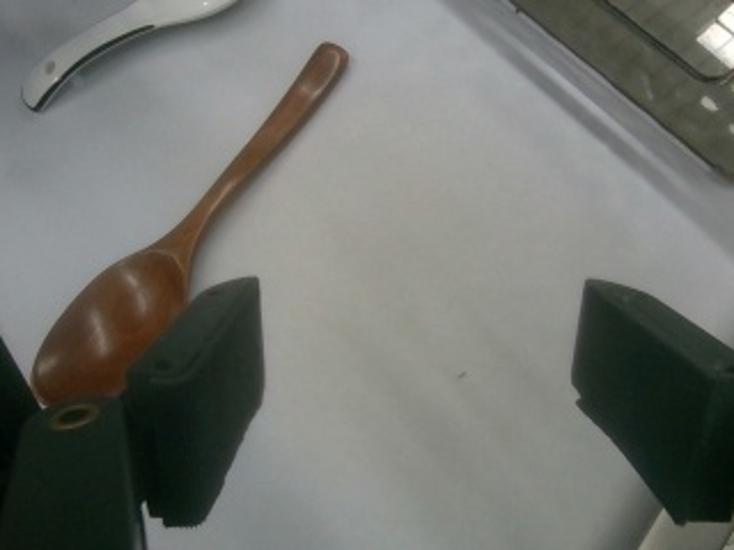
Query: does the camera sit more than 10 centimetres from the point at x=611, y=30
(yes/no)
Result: Yes
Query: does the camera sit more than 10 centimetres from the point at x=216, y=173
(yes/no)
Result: Yes
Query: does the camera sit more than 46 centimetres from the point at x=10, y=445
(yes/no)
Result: No
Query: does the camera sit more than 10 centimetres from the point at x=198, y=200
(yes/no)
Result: Yes
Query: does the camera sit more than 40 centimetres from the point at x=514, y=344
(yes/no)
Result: No
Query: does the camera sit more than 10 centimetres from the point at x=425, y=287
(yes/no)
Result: Yes
